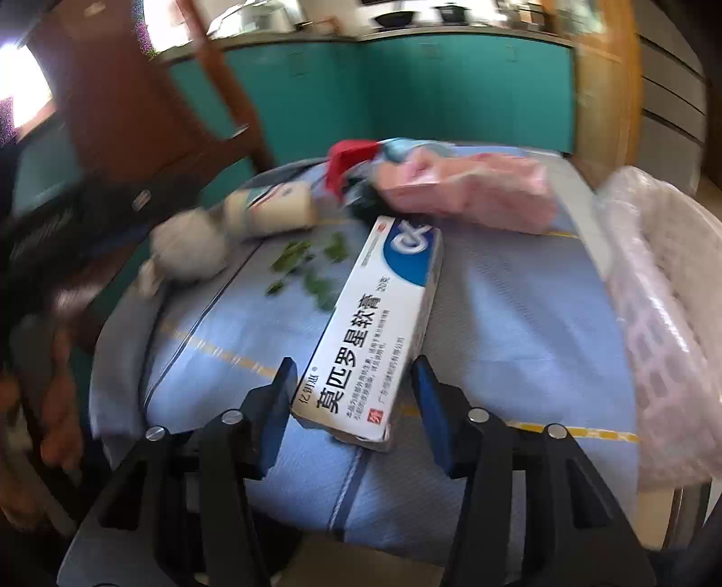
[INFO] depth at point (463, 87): 1.20 m.
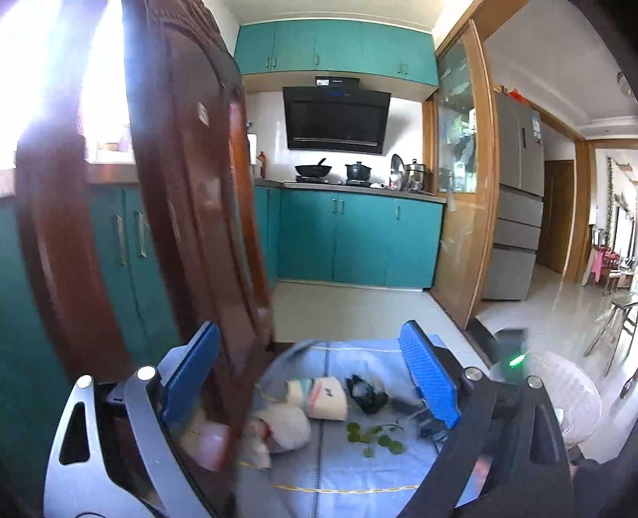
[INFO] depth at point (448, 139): 1.62 m.
